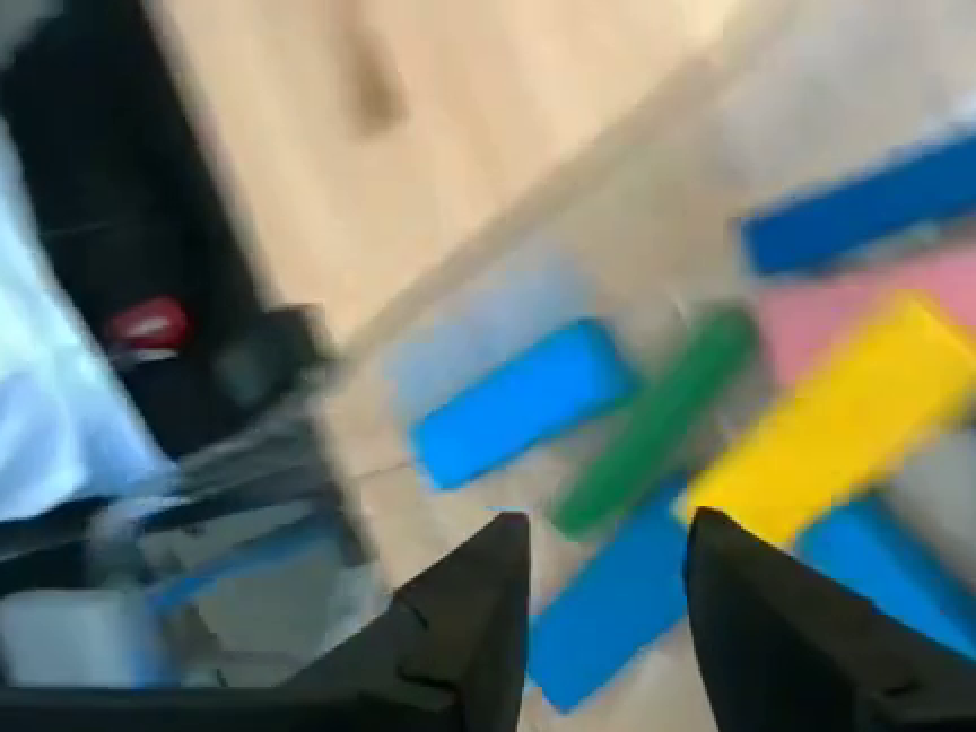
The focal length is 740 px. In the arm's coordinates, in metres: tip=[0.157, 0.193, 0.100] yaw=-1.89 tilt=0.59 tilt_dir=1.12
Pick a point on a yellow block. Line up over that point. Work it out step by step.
Yellow block: at (907, 376)
Going straight down, the gripper lands at: (777, 414)
Gap right in the picture ≈ 0.025 m
Gap up in the picture ≈ 0.013 m
Picture right, in the arm's axes = (cos(yaw), sin(yaw)) = (cos(-1.89), sin(-1.89)) = (-0.314, -0.949)
Picture up, in the arm's axes = (-sin(yaw), cos(yaw)) = (0.949, -0.314)
Move = gap right × picture right + gap up × picture up = 0.025 × (-0.314, -0.949) + 0.013 × (0.949, -0.314) = (0.004, -0.028) m
Target = tip + move = (0.157, 0.193) + (0.004, -0.028) = (0.161, 0.165) m
Length of the move = √(0.004² + (-0.028)²) = 0.028 m
Lined up already (within 0.02 m)? 0.028 ≥ 0.02, so no
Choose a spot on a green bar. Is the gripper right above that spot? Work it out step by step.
Green bar: at (669, 405)
Going straight down, the gripper lands at: (777, 414)
Gap right in the picture ≈ -0.032 m
Gap up in the picture ≈ -0.005 m
Picture right, in the arm's axes = (cos(yaw), sin(yaw)) = (cos(-1.89), sin(-1.89)) = (-0.314, -0.949)
Picture up, in the arm's axes = (-sin(yaw), cos(yaw)) = (0.949, -0.314)
Move = gap right × picture right + gap up × picture up = -0.032 × (-0.314, -0.949) + (-0.005) × (0.949, -0.314) = (0.005, 0.032) m
Target = tip + move = (0.157, 0.193) + (0.005, 0.032) = (0.162, 0.225) m
Length of the move = √(0.005² + 0.032²) = 0.032 m
Lined up (within 0.02 m)? 0.032 ≥ 0.02, so no
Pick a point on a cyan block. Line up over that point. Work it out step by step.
Cyan block: at (565, 382)
Going straight down, the gripper lands at: (777, 414)
Gap right in the picture ≈ -0.062 m
Gap up in the picture ≈ -0.003 m
Picture right, in the arm's axes = (cos(yaw), sin(yaw)) = (cos(-1.89), sin(-1.89)) = (-0.314, -0.949)
Picture up, in the arm's axes = (-sin(yaw), cos(yaw)) = (0.949, -0.314)
Move = gap right × picture right + gap up × picture up = -0.062 × (-0.314, -0.949) + (-0.003) × (0.949, -0.314) = (0.017, 0.060) m
Target = tip + move = (0.157, 0.193) + (0.017, 0.060) = (0.174, 0.253) m
Length of the move = √(0.017² + 0.060²) = 0.062 m
Lined up already (within 0.02 m)? 0.062 ≥ 0.02, so no
